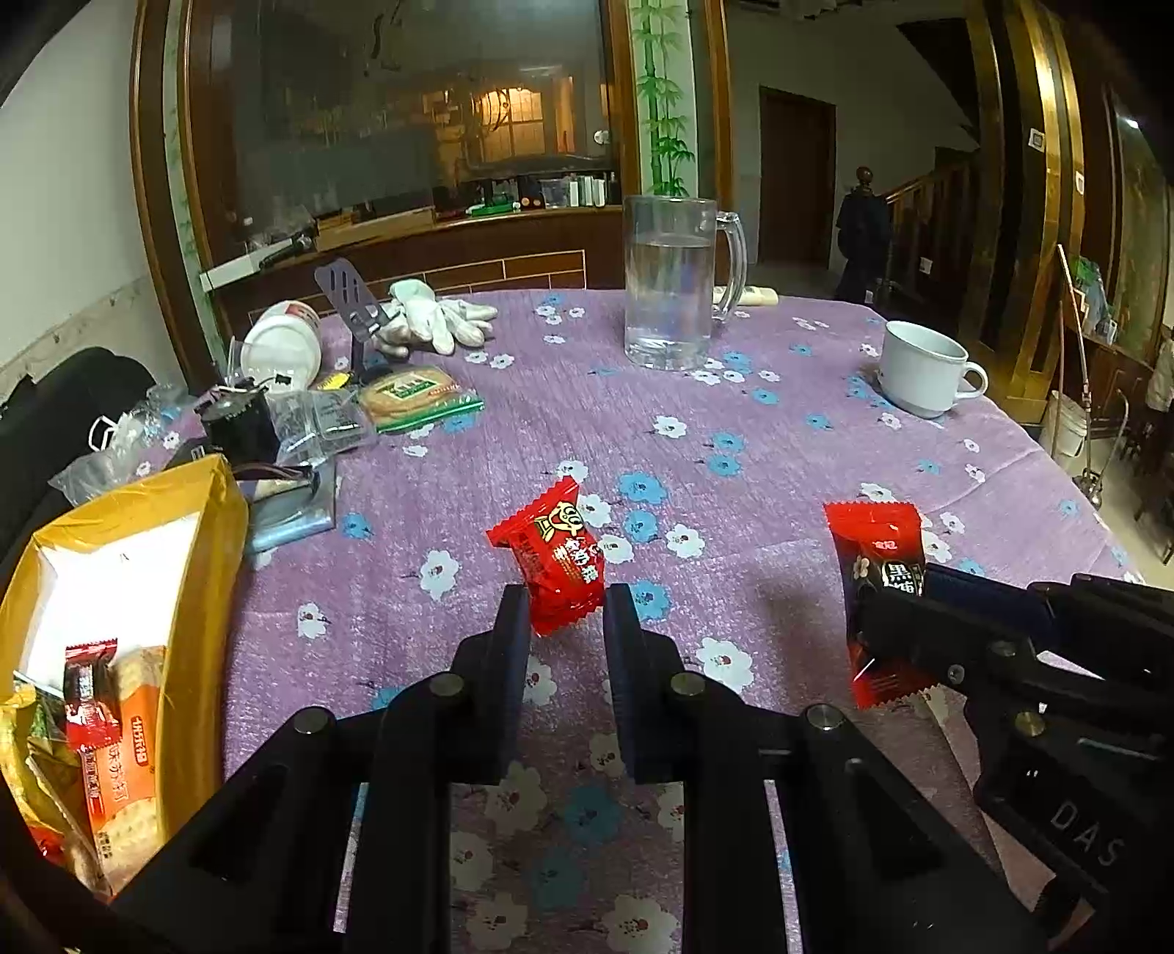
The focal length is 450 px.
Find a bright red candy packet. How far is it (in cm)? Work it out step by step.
Position in the image: (551, 553)
Endpoints: (529, 504), (585, 617)
Size in the image = sqrt((585 - 529)^2 + (617 - 504)^2) = 126 px
Real size ≈ 3.6 cm
Depth = focal length * real size / size in the image = 450 * 3.6 / 126 = 12.9 cm
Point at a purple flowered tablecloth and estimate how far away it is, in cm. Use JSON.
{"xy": [771, 456], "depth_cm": 27.3}
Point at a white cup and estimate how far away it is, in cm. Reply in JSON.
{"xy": [920, 366], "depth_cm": 27.9}
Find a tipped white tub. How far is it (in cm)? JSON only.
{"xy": [282, 348], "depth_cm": 35.1}
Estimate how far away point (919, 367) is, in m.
0.281
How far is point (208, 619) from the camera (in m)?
0.151
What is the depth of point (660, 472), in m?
0.264
